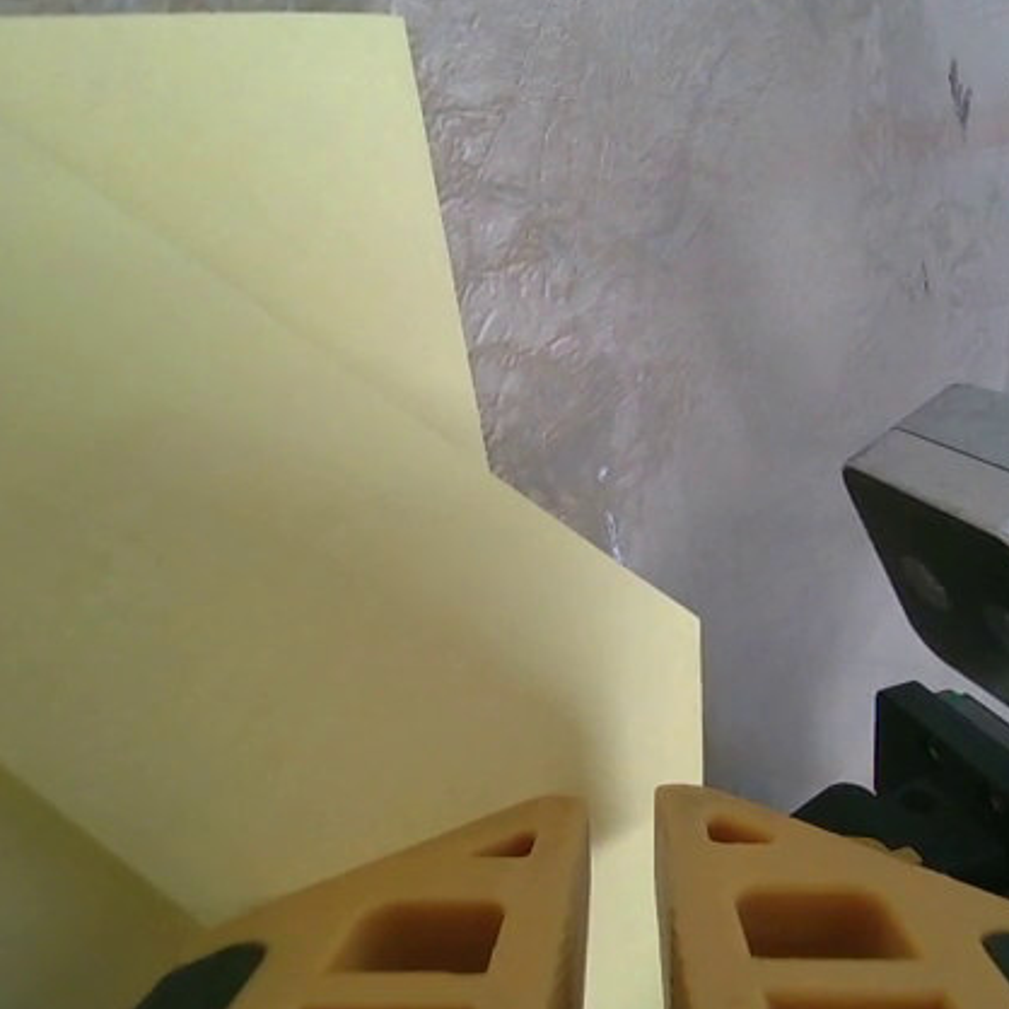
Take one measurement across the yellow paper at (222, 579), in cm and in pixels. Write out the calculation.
Physical span ≈ 4.2 cm
Edges: (55, 805), (368, 384)
Apparent span = √((368 − 55)² + (805 − 384)²) = 525 px
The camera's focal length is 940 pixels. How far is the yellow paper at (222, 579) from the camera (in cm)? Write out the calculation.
Distance from the camera = focal length × physical span ÷ apparent span = 940 × 4.2 ÷ 525 = 7.5 cm
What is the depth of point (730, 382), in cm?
16.9
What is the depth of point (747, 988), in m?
0.058
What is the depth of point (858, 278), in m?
0.227
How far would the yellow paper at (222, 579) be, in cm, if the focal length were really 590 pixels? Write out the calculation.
Distance from the camera = focal length × physical span ÷ apparent span = 590 × 4.2 ÷ 525 = 4.7 cm
